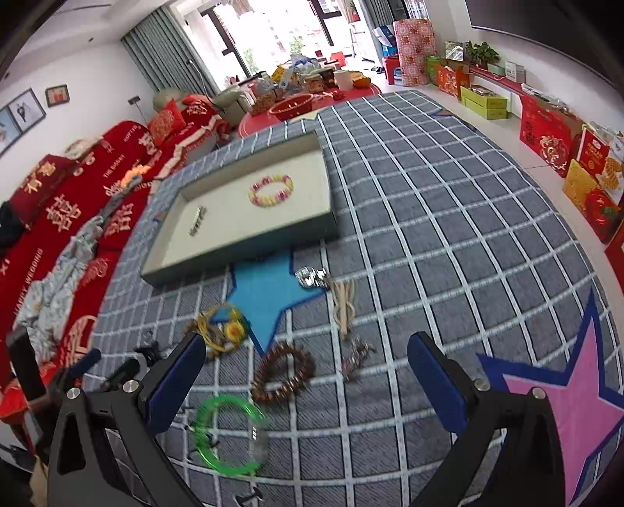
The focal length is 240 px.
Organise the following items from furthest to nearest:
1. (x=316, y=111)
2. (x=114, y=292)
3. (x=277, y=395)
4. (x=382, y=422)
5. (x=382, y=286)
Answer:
(x=316, y=111)
(x=114, y=292)
(x=382, y=286)
(x=277, y=395)
(x=382, y=422)

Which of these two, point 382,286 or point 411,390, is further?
point 382,286

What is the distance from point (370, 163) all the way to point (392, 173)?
0.04 metres

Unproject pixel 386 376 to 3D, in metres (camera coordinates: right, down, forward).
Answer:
(0.059, 0.080, 0.155)

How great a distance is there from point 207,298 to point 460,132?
438 millimetres

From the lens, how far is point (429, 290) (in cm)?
18.0

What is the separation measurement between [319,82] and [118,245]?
4.080ft

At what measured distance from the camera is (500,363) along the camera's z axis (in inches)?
4.85

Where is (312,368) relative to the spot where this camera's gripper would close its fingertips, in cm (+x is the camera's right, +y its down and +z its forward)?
(0.5, 4.4, 4.8)

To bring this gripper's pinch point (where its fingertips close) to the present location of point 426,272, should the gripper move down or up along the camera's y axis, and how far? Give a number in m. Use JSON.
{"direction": "up", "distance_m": 0.032}

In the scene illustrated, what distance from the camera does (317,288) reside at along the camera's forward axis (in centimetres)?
22.0

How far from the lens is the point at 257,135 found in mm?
518

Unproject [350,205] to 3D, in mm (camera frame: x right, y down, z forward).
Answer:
(51, -69, 264)

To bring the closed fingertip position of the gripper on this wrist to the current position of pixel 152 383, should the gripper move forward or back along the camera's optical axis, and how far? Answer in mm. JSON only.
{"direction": "back", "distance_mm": 64}

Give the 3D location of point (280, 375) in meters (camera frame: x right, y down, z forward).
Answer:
(-0.021, 0.090, 0.185)

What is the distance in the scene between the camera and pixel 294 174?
34.0cm

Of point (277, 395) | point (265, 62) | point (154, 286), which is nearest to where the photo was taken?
point (277, 395)

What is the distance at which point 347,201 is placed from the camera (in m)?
0.27

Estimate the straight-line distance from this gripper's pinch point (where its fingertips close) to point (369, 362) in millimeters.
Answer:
70

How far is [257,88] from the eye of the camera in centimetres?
109.5

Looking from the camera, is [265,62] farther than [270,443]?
Yes

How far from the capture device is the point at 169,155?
1333 millimetres

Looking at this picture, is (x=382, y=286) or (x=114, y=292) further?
(x=114, y=292)

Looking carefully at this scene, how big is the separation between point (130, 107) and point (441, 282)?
3.34 metres

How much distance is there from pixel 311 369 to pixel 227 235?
8.31 inches

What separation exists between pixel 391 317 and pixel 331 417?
9.1cm

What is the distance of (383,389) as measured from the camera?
0.15 metres
